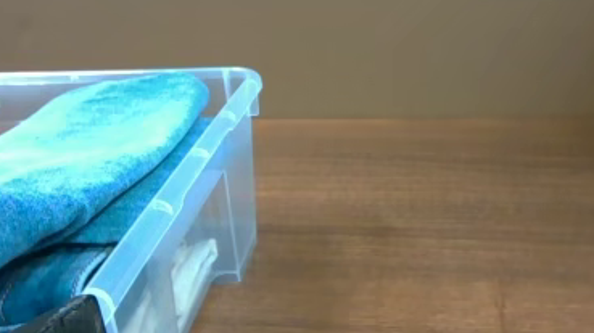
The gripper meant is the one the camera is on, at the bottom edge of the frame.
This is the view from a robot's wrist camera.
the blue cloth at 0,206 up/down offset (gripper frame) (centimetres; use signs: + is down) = 3.9
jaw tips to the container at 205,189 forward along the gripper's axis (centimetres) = 16.5
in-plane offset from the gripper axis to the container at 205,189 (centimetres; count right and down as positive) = -8.8, 7.1
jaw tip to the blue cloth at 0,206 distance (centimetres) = 17.8
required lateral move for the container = left
